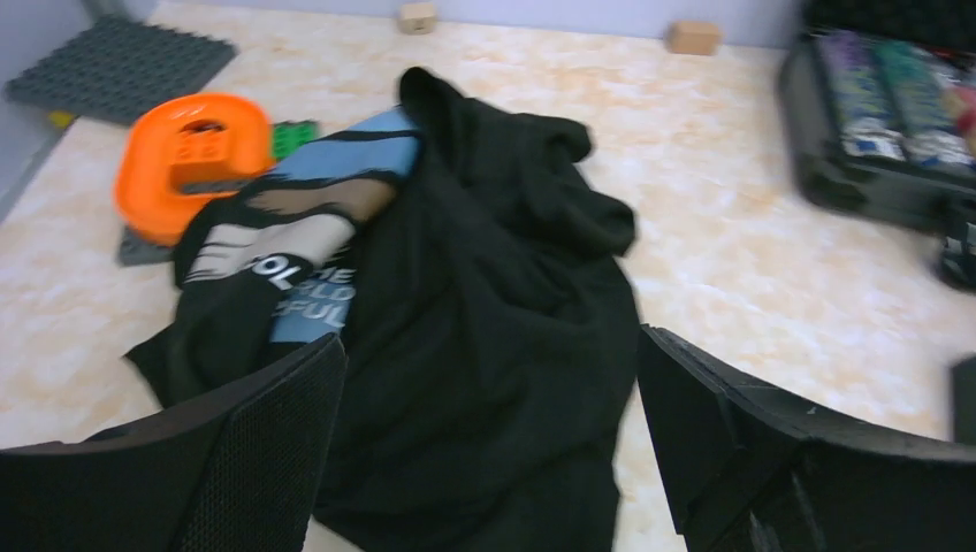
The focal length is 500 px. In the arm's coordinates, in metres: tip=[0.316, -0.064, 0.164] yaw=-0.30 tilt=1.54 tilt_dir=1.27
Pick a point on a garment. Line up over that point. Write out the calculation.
Garment: pixel (489, 330)
Going straight down, the gripper lands at: (471, 465)
Offset right in the image: about 0.006 m
Offset up in the image: about 0.056 m
Image right, in the arm's axes = (cos(yaw), sin(yaw)) = (cos(-0.30), sin(-0.30)) = (0.955, -0.296)
Image up, in the arm's axes = (-sin(yaw), cos(yaw)) = (0.296, 0.955)
Move = offset right * image right + offset up * image up = 0.006 * (0.955, -0.296) + 0.056 * (0.296, 0.955) = (0.022, 0.052) m
Target = tip + move = (0.316, -0.064) + (0.022, 0.052) = (0.338, -0.012) m
Length of the move = sqrt(0.022^2 + 0.052^2) = 0.056 m
Lined up already (within 0.02 m)? 0.056 >= 0.02, so no
